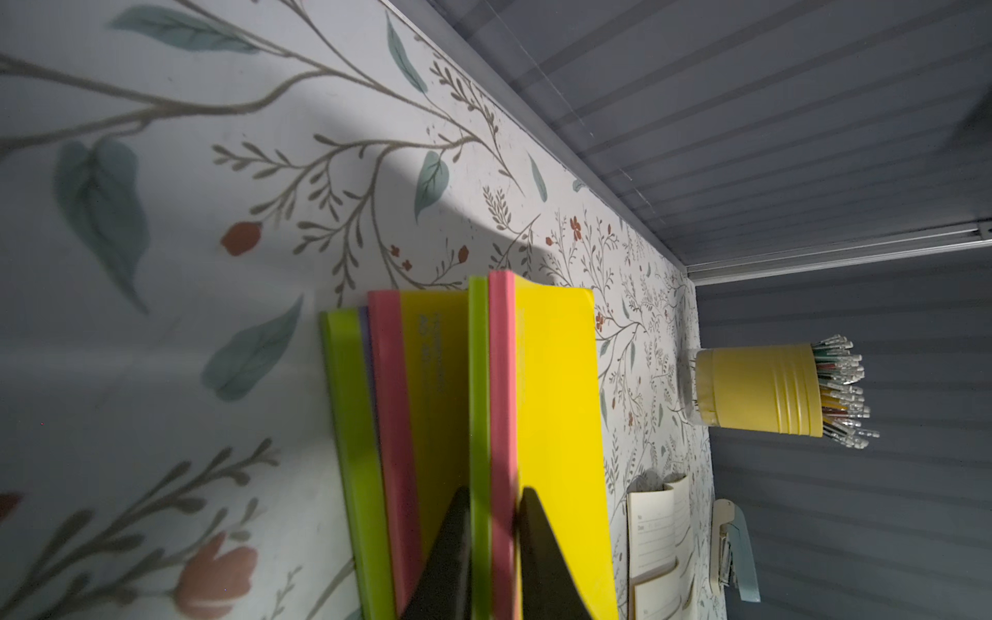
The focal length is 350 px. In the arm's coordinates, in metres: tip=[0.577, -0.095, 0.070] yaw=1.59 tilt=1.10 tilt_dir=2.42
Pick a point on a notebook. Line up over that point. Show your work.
Notebook: pixel (346, 324)
Going straight down, the gripper lands at: (436, 493)
Error right in the image: about -0.028 m
Error up in the image: about 0.048 m
Image right, in the arm's axes = (cos(yaw), sin(yaw)) = (cos(1.59), sin(1.59)) = (-0.019, 1.000)
Image up, in the arm's axes = (-sin(yaw), cos(yaw)) = (-1.000, -0.019)
Move = error right * image right + error up * image up = -0.028 * (-0.019, 1.000) + 0.048 * (-1.000, -0.019) = (-0.047, -0.029) m
New position = tip + move = (0.577, -0.095) + (-0.047, -0.029) = (0.530, -0.124) m
Length of the move = sqrt((-0.047)^2 + (-0.029)^2) = 0.055 m
Lined up before moving (within 0.02 m)? 0.055 >= 0.02, so no
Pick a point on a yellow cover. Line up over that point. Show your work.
Yellow cover: pixel (429, 350)
Going straight down, the gripper lands at: (436, 493)
Error right in the image: about -0.005 m
Error up in the image: about 0.042 m
Image right, in the arm's axes = (cos(yaw), sin(yaw)) = (cos(1.59), sin(1.59)) = (-0.019, 1.000)
Image up, in the arm's axes = (-sin(yaw), cos(yaw)) = (-1.000, -0.019)
Move = error right * image right + error up * image up = -0.005 * (-0.019, 1.000) + 0.042 * (-1.000, -0.019) = (-0.042, -0.006) m
New position = tip + move = (0.577, -0.095) + (-0.042, -0.006) = (0.535, -0.101) m
Length of the move = sqrt((-0.042)^2 + (-0.006)^2) = 0.042 m
Lined up before moving (within 0.02 m)? 0.042 >= 0.02, so no
